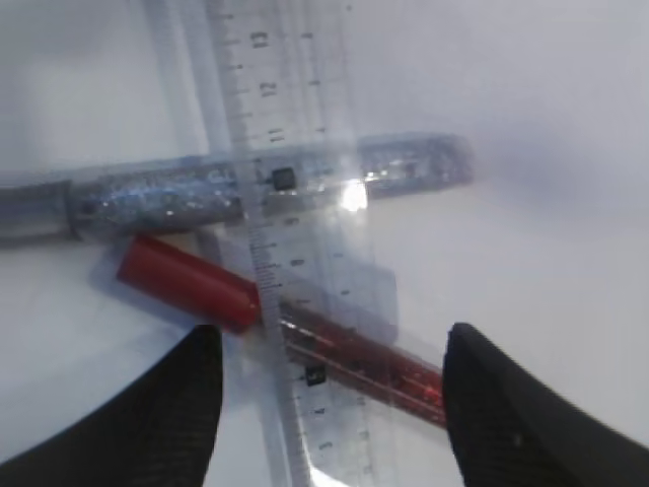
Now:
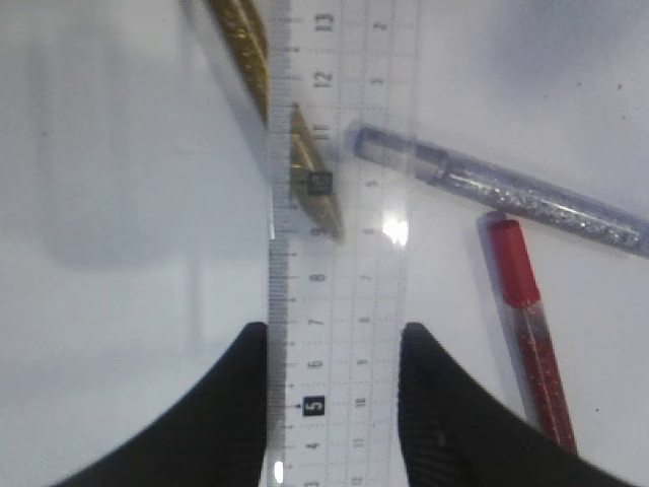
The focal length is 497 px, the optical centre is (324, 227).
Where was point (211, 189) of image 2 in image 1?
out of view
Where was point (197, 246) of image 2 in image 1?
out of view
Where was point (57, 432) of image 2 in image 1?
out of view
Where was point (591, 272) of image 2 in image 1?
[403, 227]
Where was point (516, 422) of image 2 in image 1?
on the gripper
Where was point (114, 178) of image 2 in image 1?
out of view
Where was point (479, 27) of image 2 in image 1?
out of view
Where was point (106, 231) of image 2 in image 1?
out of view
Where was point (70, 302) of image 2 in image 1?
out of view
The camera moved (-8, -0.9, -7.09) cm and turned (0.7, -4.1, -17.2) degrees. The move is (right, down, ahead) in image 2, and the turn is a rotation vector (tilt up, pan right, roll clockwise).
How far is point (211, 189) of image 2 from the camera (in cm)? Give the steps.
Same point in image 1: out of view, so can't triangulate
Estimated depth ≈ 18.4 cm
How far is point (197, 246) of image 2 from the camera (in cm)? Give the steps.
Same point in image 1: out of view, so can't triangulate
Estimated depth ≈ 18.8 cm
